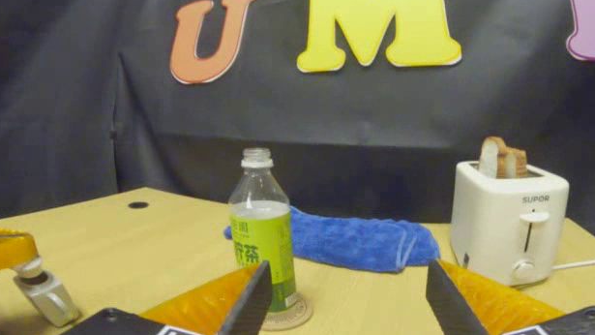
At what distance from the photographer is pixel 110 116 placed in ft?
3.37

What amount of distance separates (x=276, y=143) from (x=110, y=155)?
2.529ft

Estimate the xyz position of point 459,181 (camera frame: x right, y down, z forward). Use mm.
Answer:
(246, 30, 430)

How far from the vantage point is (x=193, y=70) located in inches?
32.13

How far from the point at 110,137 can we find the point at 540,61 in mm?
1324

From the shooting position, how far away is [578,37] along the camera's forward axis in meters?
0.32

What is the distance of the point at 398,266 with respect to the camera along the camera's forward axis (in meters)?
0.41

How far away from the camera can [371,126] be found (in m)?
0.58

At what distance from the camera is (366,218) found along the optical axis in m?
0.64

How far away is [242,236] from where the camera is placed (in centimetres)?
27.7

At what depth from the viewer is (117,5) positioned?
37.18 inches

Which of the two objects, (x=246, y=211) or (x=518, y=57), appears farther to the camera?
(x=518, y=57)

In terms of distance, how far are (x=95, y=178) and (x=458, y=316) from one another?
4.016 feet

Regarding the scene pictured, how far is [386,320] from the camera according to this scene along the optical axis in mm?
302

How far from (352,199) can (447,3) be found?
0.50m

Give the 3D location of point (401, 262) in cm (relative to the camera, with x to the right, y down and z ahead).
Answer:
(14.6, 16.5, 42.1)

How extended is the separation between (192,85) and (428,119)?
0.64 metres

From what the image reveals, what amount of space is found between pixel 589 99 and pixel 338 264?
54.0cm

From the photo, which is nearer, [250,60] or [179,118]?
[250,60]

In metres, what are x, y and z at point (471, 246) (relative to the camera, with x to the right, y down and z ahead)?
(0.214, 0.122, 0.337)

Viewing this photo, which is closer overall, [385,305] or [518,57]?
[385,305]

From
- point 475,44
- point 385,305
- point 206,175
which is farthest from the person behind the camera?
point 206,175

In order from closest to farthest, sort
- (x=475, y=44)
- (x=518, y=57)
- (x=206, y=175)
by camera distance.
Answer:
1. (x=518, y=57)
2. (x=475, y=44)
3. (x=206, y=175)
